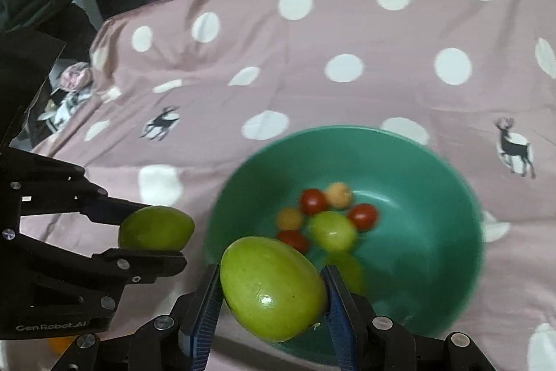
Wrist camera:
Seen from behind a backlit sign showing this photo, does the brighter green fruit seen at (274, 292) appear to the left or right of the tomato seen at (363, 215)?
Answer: right
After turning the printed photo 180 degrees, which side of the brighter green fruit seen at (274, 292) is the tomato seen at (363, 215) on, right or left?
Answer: left
